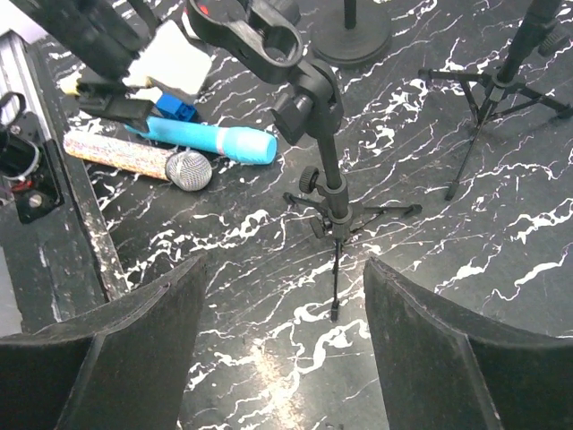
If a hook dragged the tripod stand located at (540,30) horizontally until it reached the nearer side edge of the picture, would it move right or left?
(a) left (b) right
(b)
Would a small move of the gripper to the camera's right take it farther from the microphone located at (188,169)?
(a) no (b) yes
(b)
